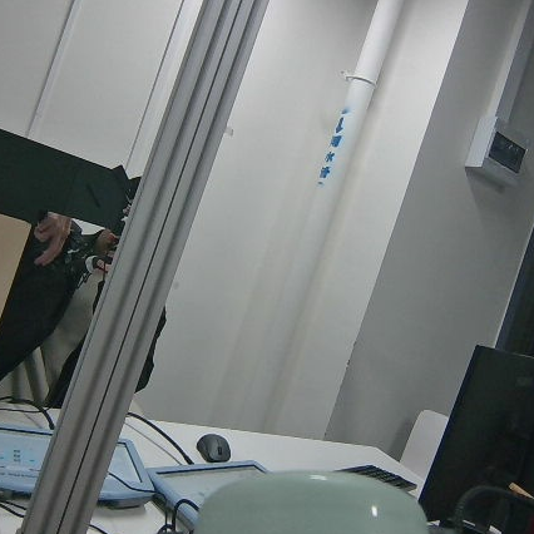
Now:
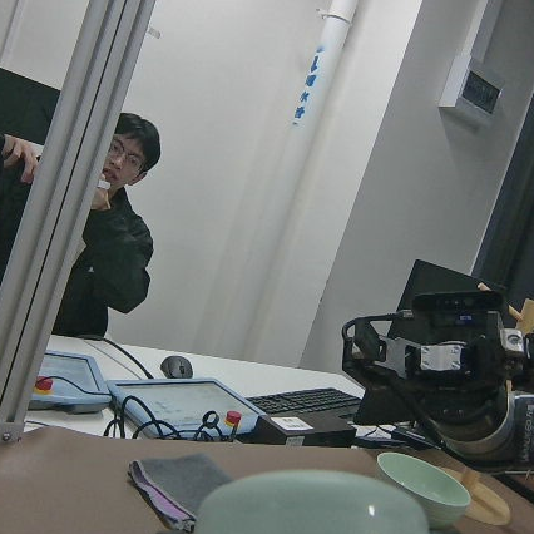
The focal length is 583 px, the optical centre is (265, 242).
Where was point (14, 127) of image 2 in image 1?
[59, 205]
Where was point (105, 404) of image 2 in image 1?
[149, 497]
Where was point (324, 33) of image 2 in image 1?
[349, 95]
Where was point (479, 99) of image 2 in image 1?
[505, 159]
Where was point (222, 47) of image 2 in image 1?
[247, 108]
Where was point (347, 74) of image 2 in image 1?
[372, 134]
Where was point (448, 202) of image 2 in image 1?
[475, 261]
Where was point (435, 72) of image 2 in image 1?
[461, 132]
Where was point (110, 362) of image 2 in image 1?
[146, 444]
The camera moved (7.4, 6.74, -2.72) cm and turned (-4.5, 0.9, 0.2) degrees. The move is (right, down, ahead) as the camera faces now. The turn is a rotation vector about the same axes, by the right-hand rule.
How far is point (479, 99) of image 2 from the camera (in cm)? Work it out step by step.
In image 1: (505, 159)
Lens distortion: small
Corrected for the turn = (505, 159) rotated by (4.5, -0.9, -0.2) degrees = (497, 112)
Shift in x = 497 - 479 = 18 px
Pixels from centre = 497 - 265 = 232 px
Depth = (focal length * move right - pixels from centre * move ahead) / shift = (583 * 7.4 - 232 * (-2.72)) / 18 = (4314.2 - (-631.04)) / 18 = 4945.24 / 18 = 274.7 cm
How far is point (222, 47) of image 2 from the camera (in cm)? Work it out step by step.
In image 1: (247, 108)
Lens distortion: small
Corrected for the turn = (247, 108) rotated by (4.5, -0.9, -0.2) degrees = (237, 59)
Shift in x = 237 - 222 = 15 px
Pixels from centre = 237 - 265 = -28 px
Depth = (focal length * move right - pixels from centre * move ahead) / shift = (583 * 7.4 - (-28) * (-2.72)) / 15 = (4314.2 - 76.16) / 15 = 4238.04 / 15 = 282.5 cm
